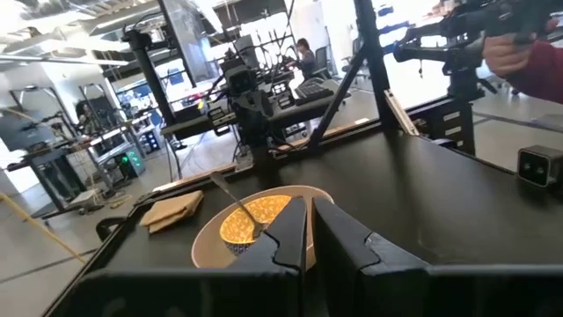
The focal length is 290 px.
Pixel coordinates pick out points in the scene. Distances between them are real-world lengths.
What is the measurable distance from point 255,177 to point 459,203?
46.8cm

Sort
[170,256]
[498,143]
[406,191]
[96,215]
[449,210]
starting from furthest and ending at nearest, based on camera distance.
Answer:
1. [96,215]
2. [498,143]
3. [170,256]
4. [406,191]
5. [449,210]

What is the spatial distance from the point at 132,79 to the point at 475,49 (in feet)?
17.874

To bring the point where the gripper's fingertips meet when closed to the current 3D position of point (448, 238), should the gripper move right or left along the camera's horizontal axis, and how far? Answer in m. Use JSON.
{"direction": "right", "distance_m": 0.191}

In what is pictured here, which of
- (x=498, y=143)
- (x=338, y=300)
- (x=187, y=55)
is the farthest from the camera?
(x=498, y=143)

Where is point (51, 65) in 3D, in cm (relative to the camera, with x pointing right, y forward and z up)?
(-369.3, 447.6, 151.9)

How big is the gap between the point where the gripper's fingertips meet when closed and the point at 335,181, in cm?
47.4

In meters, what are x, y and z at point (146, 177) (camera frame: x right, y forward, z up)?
(-2.190, 4.524, -0.259)

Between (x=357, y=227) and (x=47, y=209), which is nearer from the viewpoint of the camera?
(x=357, y=227)

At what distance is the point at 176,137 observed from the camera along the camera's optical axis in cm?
120.9

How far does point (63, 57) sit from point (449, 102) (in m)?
5.789

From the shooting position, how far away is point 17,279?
258.9 cm

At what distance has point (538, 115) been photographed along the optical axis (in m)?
2.462

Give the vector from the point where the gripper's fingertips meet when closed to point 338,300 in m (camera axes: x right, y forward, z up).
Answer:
(0.004, -0.034, -0.018)

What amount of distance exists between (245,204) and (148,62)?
948 millimetres

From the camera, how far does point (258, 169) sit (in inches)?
30.66

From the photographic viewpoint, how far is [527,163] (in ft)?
1.246

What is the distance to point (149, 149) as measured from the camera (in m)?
5.382

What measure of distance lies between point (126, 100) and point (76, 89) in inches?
29.46

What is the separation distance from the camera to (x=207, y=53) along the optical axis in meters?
1.358

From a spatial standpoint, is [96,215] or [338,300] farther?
[96,215]

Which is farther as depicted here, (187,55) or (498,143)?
(498,143)

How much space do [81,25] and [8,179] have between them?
8.635ft

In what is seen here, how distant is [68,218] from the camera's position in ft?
12.627

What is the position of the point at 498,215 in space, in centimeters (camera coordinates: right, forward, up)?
(26.8, 35.2, -6.8)

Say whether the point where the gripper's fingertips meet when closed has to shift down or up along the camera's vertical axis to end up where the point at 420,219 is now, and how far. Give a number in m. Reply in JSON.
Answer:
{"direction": "down", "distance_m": 0.062}

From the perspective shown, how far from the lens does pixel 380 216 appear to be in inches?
16.88
